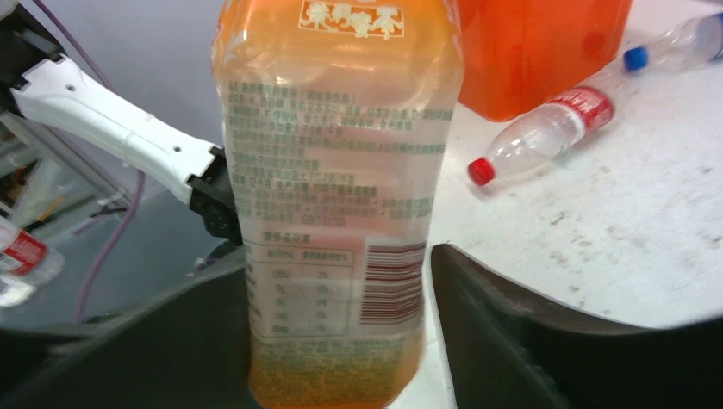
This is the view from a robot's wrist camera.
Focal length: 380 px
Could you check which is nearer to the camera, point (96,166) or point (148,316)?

Point (148,316)

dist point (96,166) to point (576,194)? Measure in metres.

0.753 m

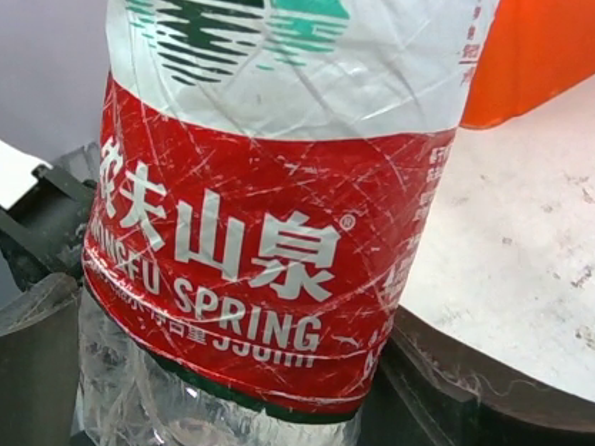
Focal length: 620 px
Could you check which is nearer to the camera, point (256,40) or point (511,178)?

Point (256,40)

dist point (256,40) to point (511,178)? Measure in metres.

0.510 m

